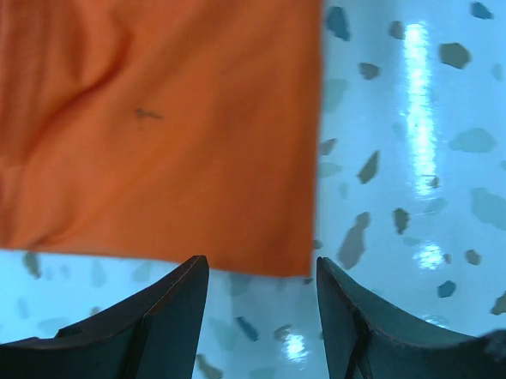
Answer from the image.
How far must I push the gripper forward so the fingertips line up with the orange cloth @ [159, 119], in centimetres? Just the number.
6.9
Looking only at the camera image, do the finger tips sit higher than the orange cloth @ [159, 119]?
no
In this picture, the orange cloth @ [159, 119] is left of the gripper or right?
left
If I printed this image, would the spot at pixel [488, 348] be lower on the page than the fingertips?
yes
